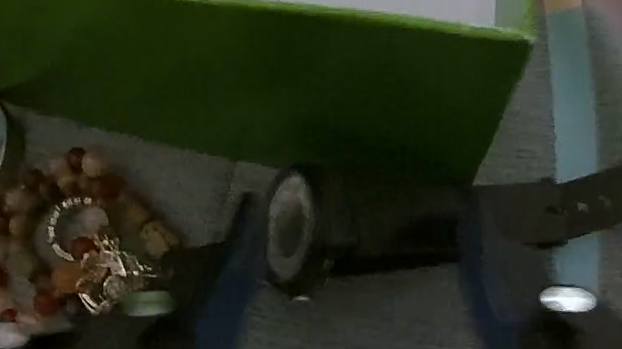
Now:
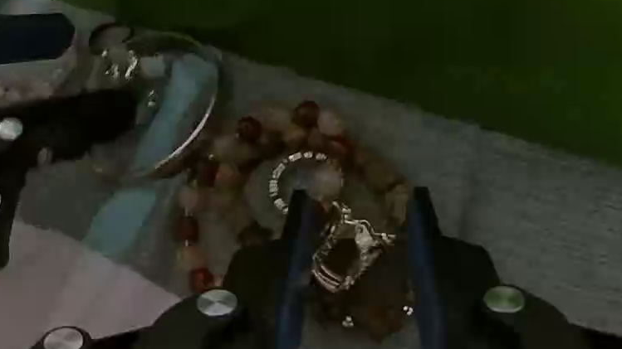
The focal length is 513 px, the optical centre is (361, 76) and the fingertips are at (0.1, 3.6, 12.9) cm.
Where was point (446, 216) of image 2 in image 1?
[198, 246]
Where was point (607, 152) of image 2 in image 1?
[370, 169]
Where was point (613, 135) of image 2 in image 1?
[374, 153]
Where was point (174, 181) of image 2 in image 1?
out of view
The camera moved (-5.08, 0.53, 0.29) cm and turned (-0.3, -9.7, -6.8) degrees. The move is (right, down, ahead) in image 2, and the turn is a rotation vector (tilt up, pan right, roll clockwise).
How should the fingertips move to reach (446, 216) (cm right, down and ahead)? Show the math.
In image 1: (198, 246)
Lens distortion: too large to triangulate
Estimated depth: about 13.9 cm
Right of the camera = (x - centre x) * depth / focal length = (446 - 361) * 13.9 / 513 = 2.3 cm
Down from the camera = (y - centre y) * depth / focal length = (216 - 76) * 13.9 / 513 = 3.8 cm
Offset = (right, down, depth) - fingertips = (2.3, 3.8, 13.9) - (0.1, 3.6, 12.9) = (2.2, 0.2, 1.0) cm
Between the fingers? maybe
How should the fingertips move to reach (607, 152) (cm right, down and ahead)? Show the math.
In image 1: (370, 169)
Lens distortion: too large to triangulate
Estimated depth: about 13.7 cm
Right of the camera: about 7.2 cm
Down from the camera: about 2.2 cm
Offset = (right, down, depth) - fingertips = (7.2, 2.2, 13.7) - (0.1, 3.6, 12.9) = (7.1, -1.4, 0.8) cm
Between the fingers? no
